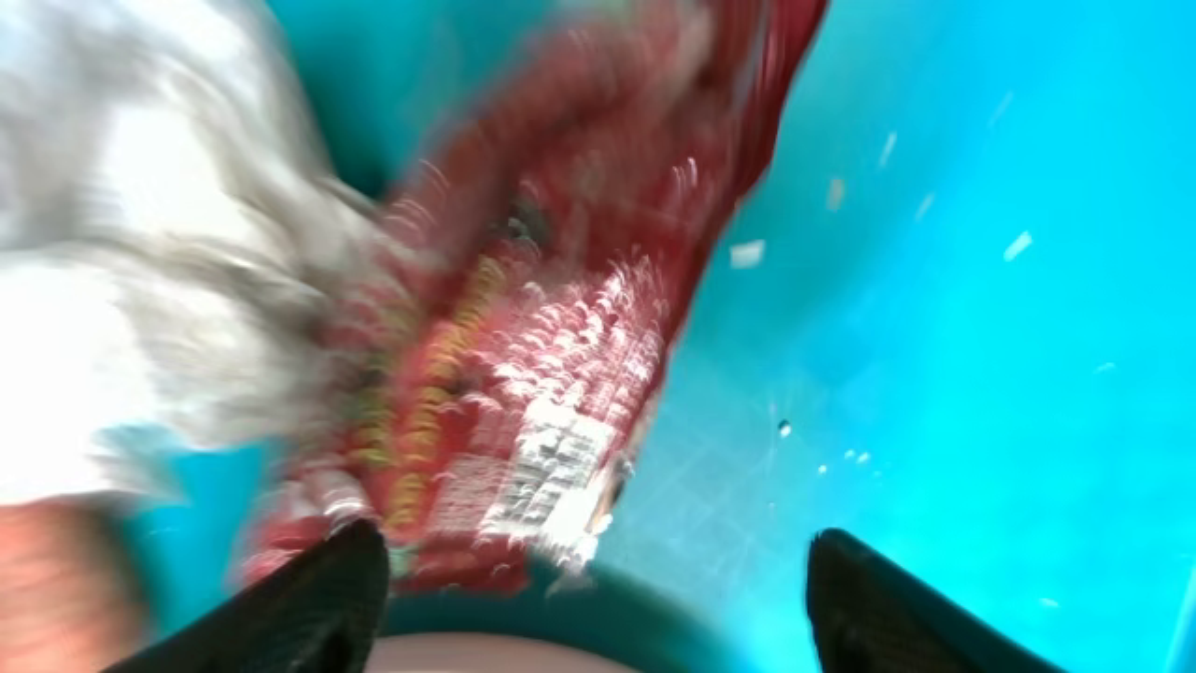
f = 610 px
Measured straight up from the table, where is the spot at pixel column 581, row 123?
2.6 cm.
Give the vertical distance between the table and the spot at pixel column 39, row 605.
2.0 cm.
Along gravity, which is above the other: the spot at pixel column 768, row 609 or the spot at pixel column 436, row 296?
The spot at pixel column 436, row 296.
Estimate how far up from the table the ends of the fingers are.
3.6 cm.
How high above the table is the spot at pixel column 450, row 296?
3.1 cm.
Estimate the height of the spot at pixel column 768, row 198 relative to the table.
0.0 cm.
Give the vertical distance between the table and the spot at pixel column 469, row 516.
2.5 cm.
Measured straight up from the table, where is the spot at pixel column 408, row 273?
3.0 cm.
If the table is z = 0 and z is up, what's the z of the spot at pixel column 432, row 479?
2.7 cm.
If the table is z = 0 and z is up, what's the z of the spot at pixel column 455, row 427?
2.9 cm.
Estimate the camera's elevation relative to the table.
11.3 cm.
